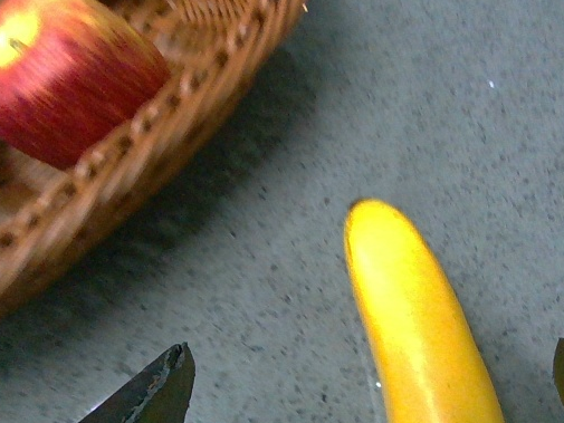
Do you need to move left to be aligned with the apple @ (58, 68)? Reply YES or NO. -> YES
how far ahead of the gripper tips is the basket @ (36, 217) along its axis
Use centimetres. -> Estimated 5.2 centimetres.
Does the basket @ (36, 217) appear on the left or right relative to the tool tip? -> My answer: left.
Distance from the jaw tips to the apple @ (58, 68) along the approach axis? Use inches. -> I'd say 3.7 inches.
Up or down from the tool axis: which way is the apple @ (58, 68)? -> You'd move up.
